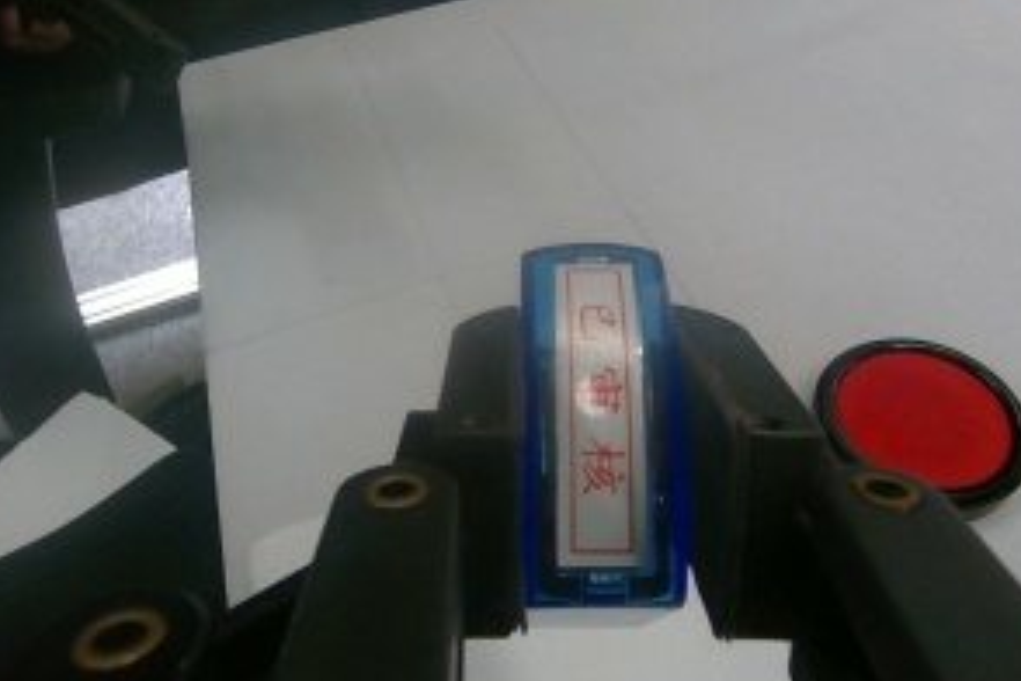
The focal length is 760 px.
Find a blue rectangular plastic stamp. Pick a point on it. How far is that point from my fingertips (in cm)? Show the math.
Where the fingertips would meet: pixel (586, 373), depth ~ 11.2 cm
Blue rectangular plastic stamp: pixel (606, 442), depth ~ 9.2 cm
Ahead = object depth - fingertip depth = 9.2 - 11.2 = -2.0 cm
Right of the fingertips ~ 0.1 cm
Down from the fingertips ~ 0.7 cm
Total distance = sqrt(ahead**2 + right**2 + down**2) = sqrt((-2.0)**2 + 0.1**2 + 0.7**2) = 2.1 cm
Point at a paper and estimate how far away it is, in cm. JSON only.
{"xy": [92, 449], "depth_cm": 31.6}
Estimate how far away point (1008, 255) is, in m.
0.315
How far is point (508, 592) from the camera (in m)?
0.080
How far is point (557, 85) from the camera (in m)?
0.429
